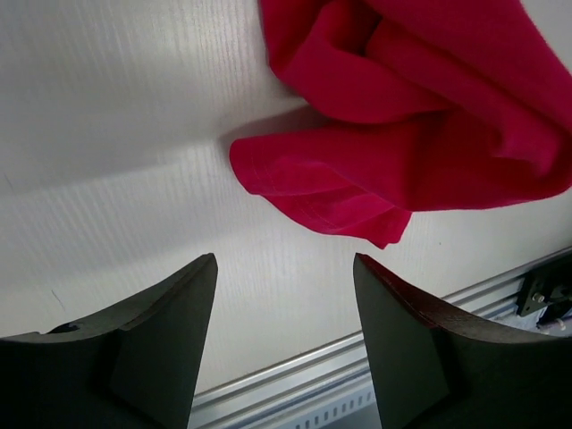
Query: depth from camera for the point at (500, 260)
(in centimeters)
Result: 36.1 centimeters
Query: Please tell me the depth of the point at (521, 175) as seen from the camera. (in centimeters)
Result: 11.5 centimeters
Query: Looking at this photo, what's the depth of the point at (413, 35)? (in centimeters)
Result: 12.9 centimeters
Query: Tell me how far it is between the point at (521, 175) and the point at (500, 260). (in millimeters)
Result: 295 millimeters
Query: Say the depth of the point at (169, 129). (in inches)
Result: 7.1 inches
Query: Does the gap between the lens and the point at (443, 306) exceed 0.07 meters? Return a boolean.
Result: true
